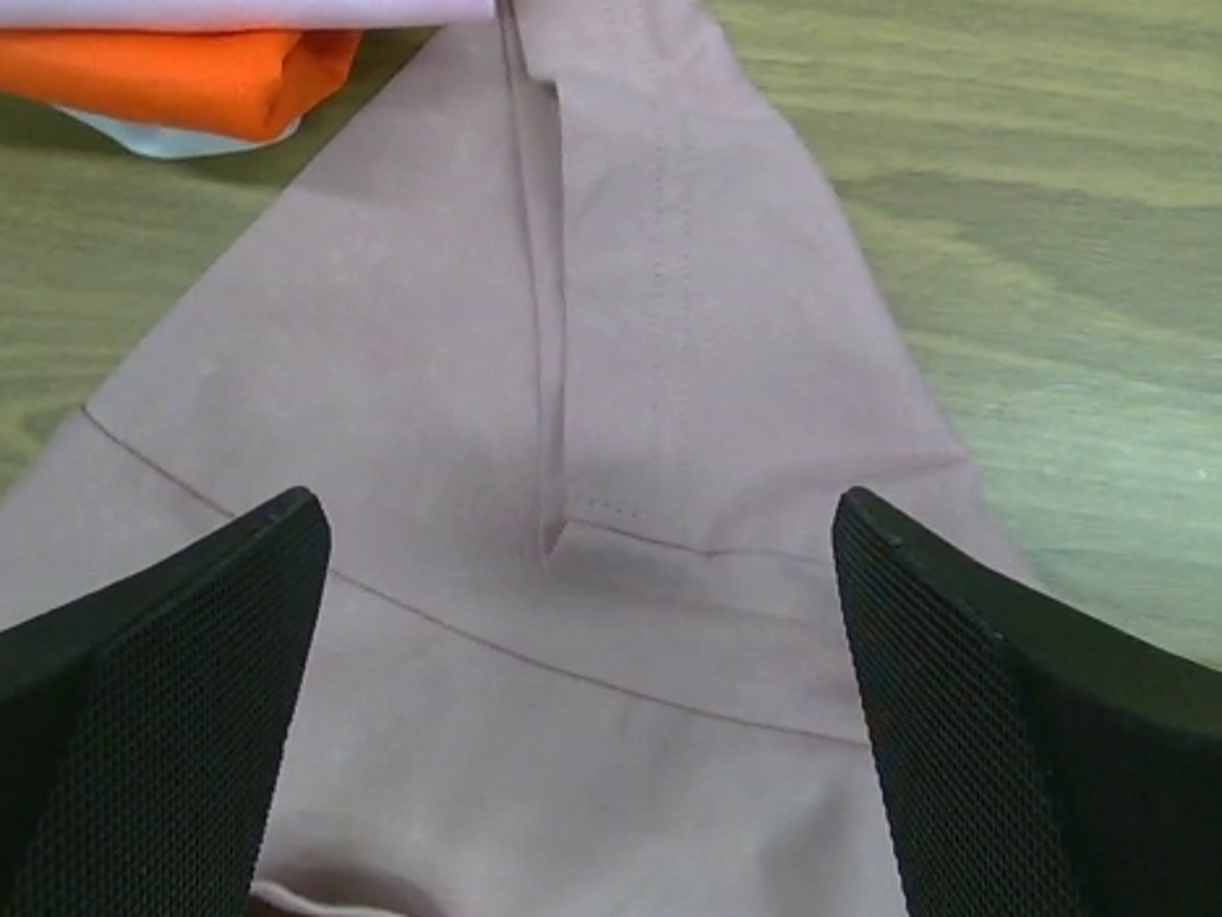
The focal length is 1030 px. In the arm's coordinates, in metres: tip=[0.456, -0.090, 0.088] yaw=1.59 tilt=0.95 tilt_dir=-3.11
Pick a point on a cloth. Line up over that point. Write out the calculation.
Cloth: pixel (562, 333)
Where the gripper would land: (595, 498)
Offset right in the image ~ -0.007 m
Offset up in the image ~ 0.035 m
Image right, in the arm's axes = (cos(yaw), sin(yaw)) = (cos(1.59), sin(1.59)) = (-0.019, 1.000)
Image up, in the arm's axes = (-sin(yaw), cos(yaw)) = (-1.000, -0.019)
Move = offset right * image right + offset up * image up = -0.007 * (-0.019, 1.000) + 0.035 * (-1.000, -0.019) = (-0.035, -0.008) m
Goal = tip + move = (0.456, -0.090) + (-0.035, -0.008) = (0.421, -0.098) m
Length of the move = sqrt((-0.035)**2 + (-0.008)**2) = 0.036 m
Lined up before moving (within 0.02 m)? 0.036 >= 0.02, so no
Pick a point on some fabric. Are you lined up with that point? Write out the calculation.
Fabric: pixel (249, 84)
Where the gripper would land: (595, 498)
Offset right in the image ~ -0.055 m
Offset up in the image ~ 0.069 m
Image right, in the arm's axes = (cos(yaw), sin(yaw)) = (cos(1.59), sin(1.59)) = (-0.019, 1.000)
Image up, in the arm's axes = (-sin(yaw), cos(yaw)) = (-1.000, -0.019)
Move = offset right * image right + offset up * image up = -0.055 * (-0.019, 1.000) + 0.069 * (-1.000, -0.019) = (-0.068, -0.056) m
Goal = tip + move = (0.456, -0.090) + (-0.068, -0.056) = (0.388, -0.146) m
Length of the move = sqrt((-0.068)**2 + (-0.056)**2) = 0.088 m
Lined up (within 0.02 m)? 0.088 >= 0.02, so no
